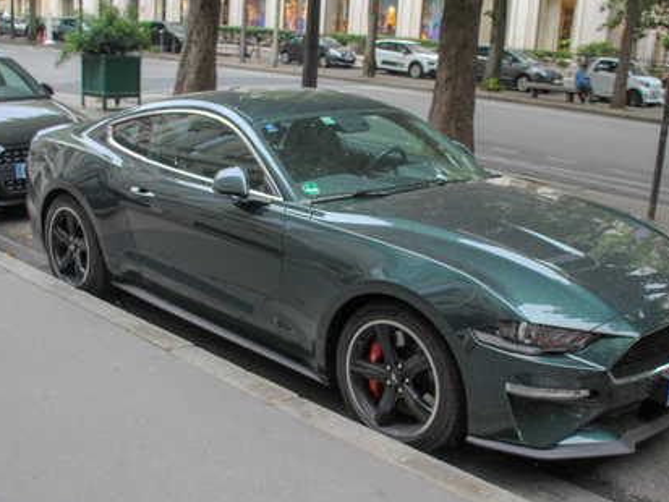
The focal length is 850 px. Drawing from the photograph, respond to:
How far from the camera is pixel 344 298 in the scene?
3885mm

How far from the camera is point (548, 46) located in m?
44.5

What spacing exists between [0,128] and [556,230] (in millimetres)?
5854

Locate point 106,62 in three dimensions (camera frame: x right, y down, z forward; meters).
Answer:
(-4.21, -3.48, 15.89)

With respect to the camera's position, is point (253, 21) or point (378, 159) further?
point (253, 21)

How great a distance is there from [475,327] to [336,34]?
4637 centimetres

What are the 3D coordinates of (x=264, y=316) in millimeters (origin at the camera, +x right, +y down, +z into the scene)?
(-356, 337, 4349)

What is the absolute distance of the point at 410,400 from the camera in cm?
374

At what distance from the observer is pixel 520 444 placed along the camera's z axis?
3431mm

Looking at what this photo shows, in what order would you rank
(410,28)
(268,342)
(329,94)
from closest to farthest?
(268,342) < (329,94) < (410,28)

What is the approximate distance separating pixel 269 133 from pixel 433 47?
120 ft

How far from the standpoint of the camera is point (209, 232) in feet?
15.1

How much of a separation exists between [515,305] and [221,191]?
5.53ft

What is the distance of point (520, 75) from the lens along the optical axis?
31279 millimetres

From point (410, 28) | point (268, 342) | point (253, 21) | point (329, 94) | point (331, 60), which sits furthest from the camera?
point (253, 21)

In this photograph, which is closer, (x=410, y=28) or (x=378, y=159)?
(x=378, y=159)

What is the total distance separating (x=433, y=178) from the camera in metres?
4.78

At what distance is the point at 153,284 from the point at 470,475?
2.46 m

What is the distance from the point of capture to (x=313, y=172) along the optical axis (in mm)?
4445

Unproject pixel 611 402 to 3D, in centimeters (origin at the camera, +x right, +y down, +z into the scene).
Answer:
(112, 61, 336)

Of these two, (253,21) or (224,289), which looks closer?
(224,289)

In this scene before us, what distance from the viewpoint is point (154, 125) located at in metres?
5.30

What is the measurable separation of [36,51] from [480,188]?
37760 mm
